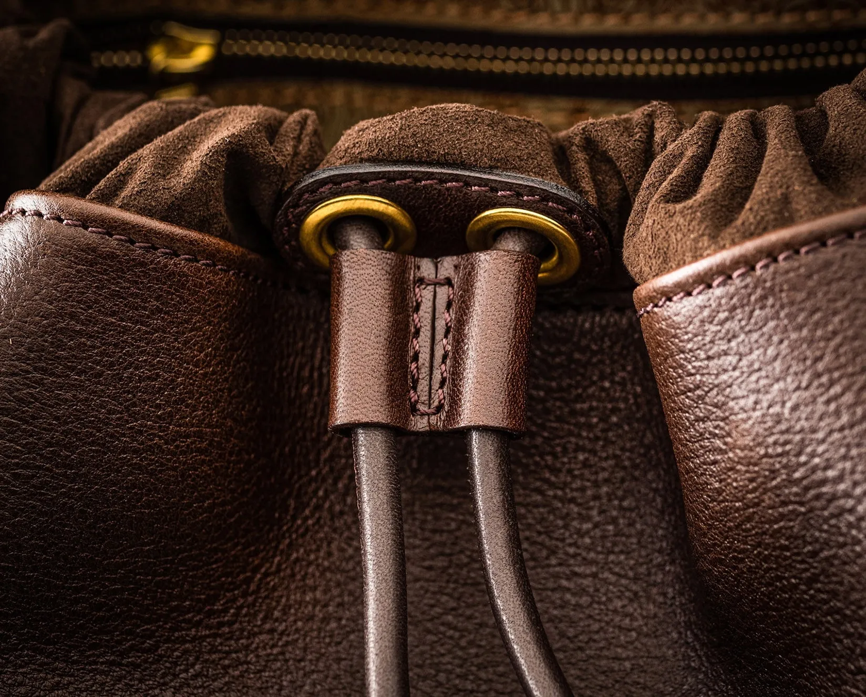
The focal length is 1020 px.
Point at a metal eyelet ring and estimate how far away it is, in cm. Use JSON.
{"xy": [354, 207], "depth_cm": 13.3}
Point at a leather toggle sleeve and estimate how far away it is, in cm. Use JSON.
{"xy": [430, 339], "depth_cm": 13.2}
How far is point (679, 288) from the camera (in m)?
0.120
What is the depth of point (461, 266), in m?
0.133
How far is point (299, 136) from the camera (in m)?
0.148
